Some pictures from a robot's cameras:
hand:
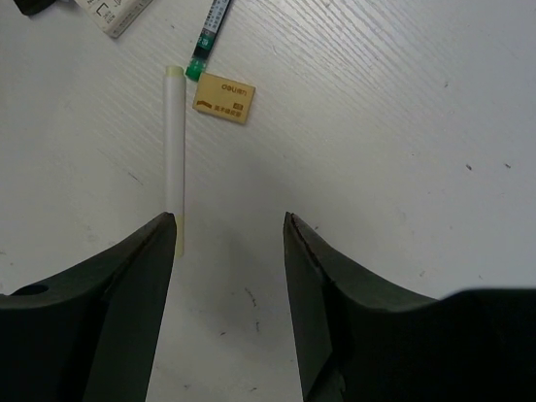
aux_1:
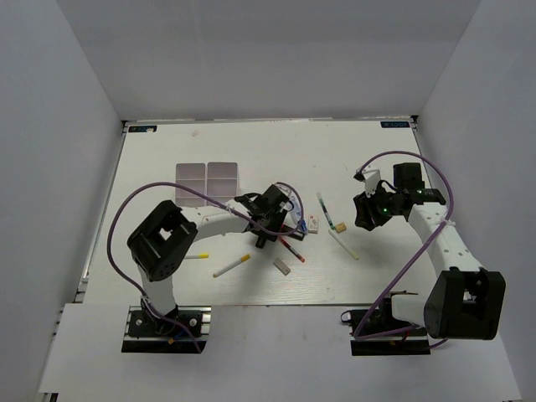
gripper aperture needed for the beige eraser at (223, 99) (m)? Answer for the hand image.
0.022 metres.
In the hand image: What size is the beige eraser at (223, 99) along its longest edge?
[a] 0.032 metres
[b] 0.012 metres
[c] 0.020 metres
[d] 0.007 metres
[a]
